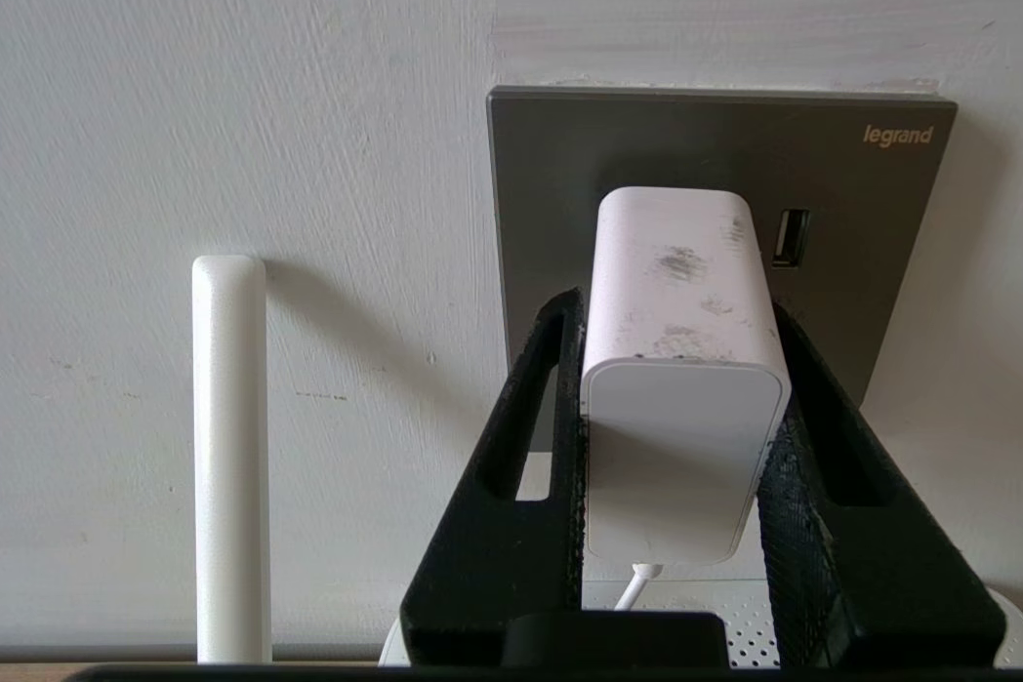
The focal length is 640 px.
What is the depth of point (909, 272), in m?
0.146
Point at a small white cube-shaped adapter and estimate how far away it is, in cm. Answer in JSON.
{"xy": [682, 371], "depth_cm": 9.1}
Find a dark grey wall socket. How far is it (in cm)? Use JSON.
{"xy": [826, 158], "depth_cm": 12.2}
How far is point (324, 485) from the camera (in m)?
0.181
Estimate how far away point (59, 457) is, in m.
0.173
